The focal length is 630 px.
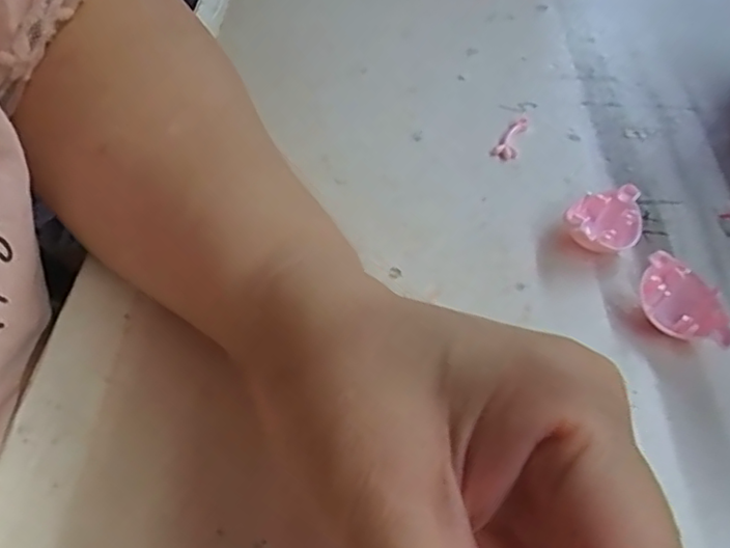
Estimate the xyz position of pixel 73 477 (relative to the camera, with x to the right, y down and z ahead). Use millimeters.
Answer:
(-87, 61, 190)

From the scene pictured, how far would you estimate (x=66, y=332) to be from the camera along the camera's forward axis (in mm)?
224

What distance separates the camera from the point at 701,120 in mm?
322

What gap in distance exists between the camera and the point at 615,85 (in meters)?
0.337

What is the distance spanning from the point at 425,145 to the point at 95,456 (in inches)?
7.56

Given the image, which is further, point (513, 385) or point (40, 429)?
point (40, 429)

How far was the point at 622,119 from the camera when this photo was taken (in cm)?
32.2

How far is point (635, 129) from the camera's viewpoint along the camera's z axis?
31.7 centimetres

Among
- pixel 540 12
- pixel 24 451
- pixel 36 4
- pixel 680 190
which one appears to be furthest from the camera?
pixel 540 12

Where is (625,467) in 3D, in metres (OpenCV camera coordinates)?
(0.044, 0.033, 0.105)

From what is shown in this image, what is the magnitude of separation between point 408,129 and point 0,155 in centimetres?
17.7

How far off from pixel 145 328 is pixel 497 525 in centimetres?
15.6

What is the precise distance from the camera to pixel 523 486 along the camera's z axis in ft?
0.364

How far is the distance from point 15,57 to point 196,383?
0.127m

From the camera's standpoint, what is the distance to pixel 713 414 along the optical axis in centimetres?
21.4

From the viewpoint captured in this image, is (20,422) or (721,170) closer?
(20,422)

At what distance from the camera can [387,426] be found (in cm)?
11.6

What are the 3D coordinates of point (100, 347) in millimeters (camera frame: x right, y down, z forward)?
(-92, 25, 221)

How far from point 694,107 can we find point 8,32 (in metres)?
0.316

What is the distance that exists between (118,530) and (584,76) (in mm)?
312

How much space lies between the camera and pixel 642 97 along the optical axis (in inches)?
13.22

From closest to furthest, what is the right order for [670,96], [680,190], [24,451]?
[24,451], [680,190], [670,96]

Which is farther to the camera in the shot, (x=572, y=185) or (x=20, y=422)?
(x=572, y=185)
